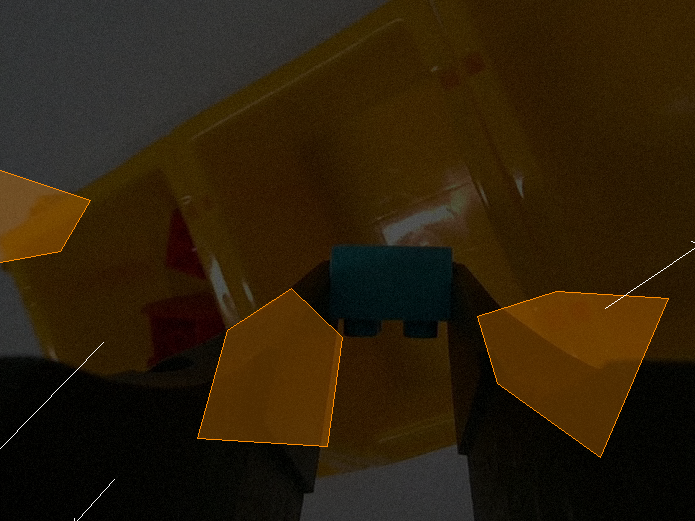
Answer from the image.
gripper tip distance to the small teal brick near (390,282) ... 1.6 cm
